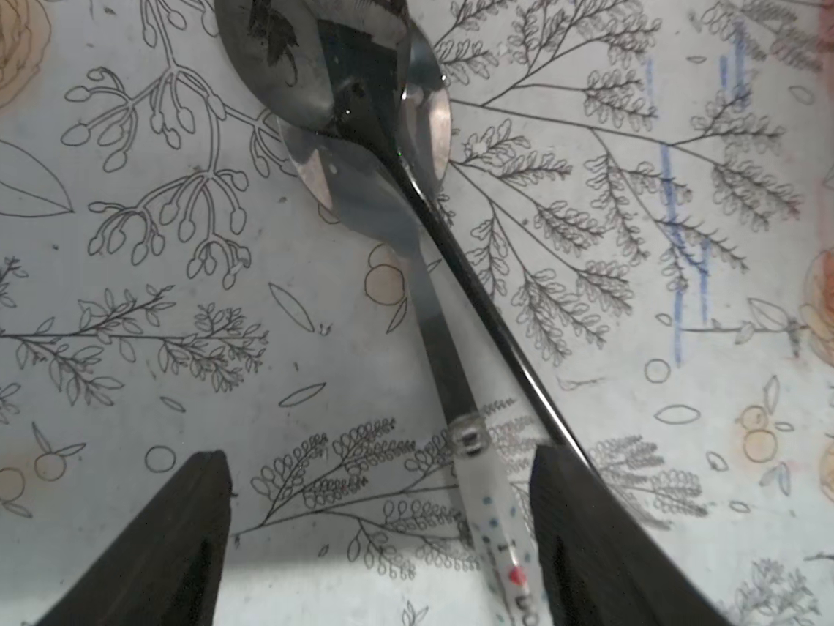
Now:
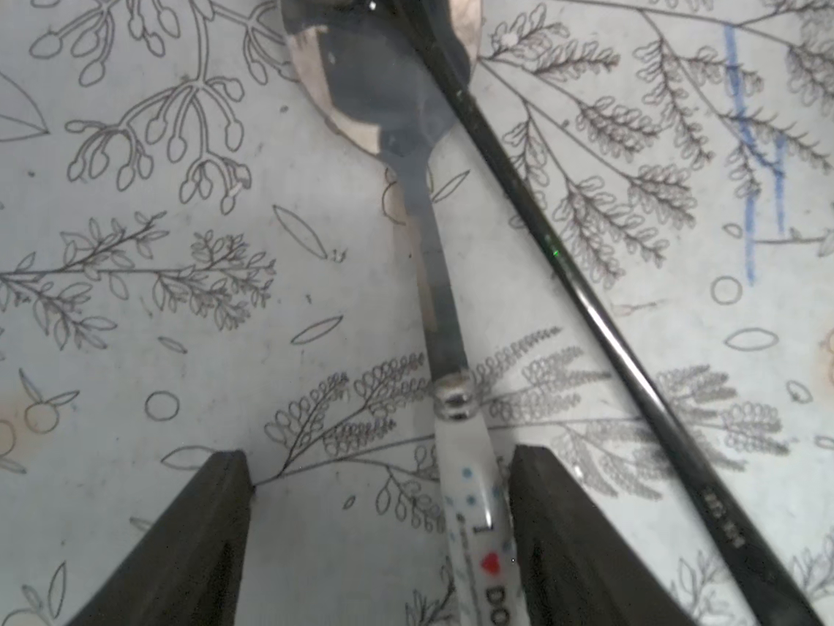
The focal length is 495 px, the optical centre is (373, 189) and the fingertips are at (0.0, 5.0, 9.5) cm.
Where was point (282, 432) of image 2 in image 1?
[266, 485]
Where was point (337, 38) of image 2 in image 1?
[332, 147]
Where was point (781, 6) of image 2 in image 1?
[708, 131]
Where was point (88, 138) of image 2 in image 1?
[108, 217]
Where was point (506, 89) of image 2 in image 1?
[475, 190]
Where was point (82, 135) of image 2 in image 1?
[103, 215]
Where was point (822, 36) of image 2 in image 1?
[742, 157]
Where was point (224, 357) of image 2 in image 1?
[219, 416]
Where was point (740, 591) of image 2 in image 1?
out of view
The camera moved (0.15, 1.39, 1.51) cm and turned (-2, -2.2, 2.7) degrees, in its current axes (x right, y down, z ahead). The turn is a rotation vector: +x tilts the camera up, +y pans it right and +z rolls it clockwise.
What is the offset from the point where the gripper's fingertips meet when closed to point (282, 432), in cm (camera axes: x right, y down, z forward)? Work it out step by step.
Match in image 1: (266, 485)
Lens distortion: small, but non-square pixels can throw off triangulation
Depth by eye ≈ 9.8 cm
Right of the camera ≈ -1.8 cm
Down from the camera ≈ 4.5 cm
From the fingertips = (right, down, depth) − fingertips = (-1.8, 4.5, 9.8) − (0.0, 5.0, 9.5) = (-1.8, -0.5, 0.3) cm
Between the fingers? maybe
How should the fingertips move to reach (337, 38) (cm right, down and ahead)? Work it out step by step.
Match in image 1: (332, 147)
Lens distortion: small
Corrected for the turn = (332, 147) rotated by (2, 2.2, -2.7) degrees = (349, 131)
Parallax in y = 131 − 38 = 93 px
Pixels from centre = 131 − 189 = -58 px
Depth = (focal length × move down − pixels from centre × move ahead) / parallax = (495 × 1.39 − (-58) × 1.51) / 93 = (688.05 − (-87.58)) / 93 = 775.63 / 93 = 8.3 cm
Right of the camera = (x − centre x) × depth / focal length = (337 − 373) × 8.3 / 495 = -0.6 cm
Down from the camera = (y − centre y) × depth / focal length = (38 − 189) × 8.3 / 495 = -2.5 cm
From the fingertips = (right, down, depth) − fingertips = (-0.6, -2.5, 8.3) − (0.0, 5.0, 9.5) = (-0.6, -7.5, -1.2) cm
Between the fingers? no
